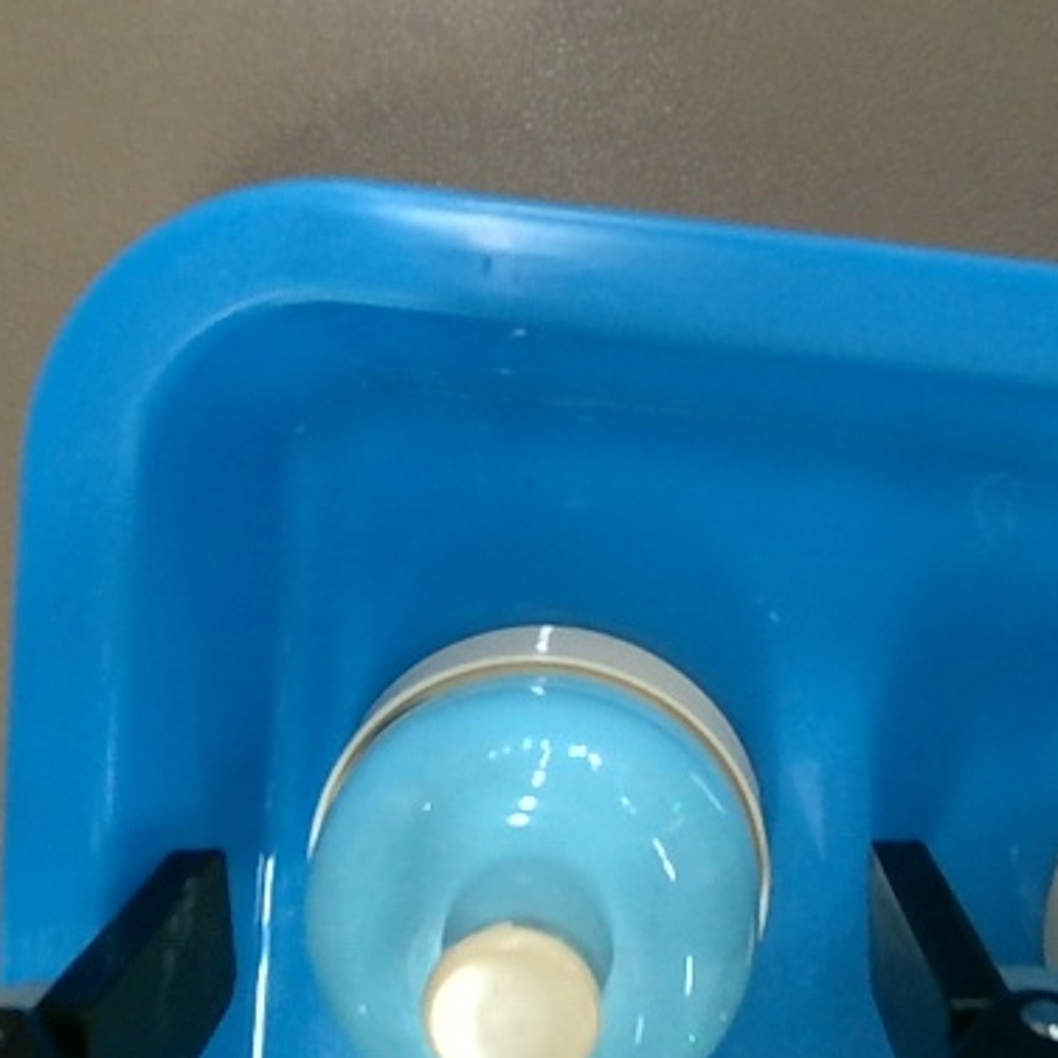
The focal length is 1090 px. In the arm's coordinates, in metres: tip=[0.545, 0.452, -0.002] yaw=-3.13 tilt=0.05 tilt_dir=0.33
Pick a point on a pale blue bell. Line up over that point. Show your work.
Pale blue bell: pixel (536, 868)
Where the gripper would land: (547, 862)
Offset right in the image: about 0.003 m
Offset up in the image: about 0.021 m
Image right, in the arm's axes = (cos(yaw), sin(yaw)) = (cos(-3.13), sin(-3.13)) = (-1.000, -0.012)
Image up, in the arm's axes = (-sin(yaw), cos(yaw)) = (0.012, -1.000)
Move = offset right * image right + offset up * image up = 0.003 * (-1.000, -0.012) + 0.021 * (0.012, -1.000) = (-0.003, -0.021) m
Goal = tip + move = (0.545, 0.452) + (-0.003, -0.021) = (0.542, 0.431) m
Distance to move = sqrt((-0.003)^2 + (-0.021)^2) = 0.021 m
Already lined up (within 0.02 m)? 0.021 >= 0.02, so no
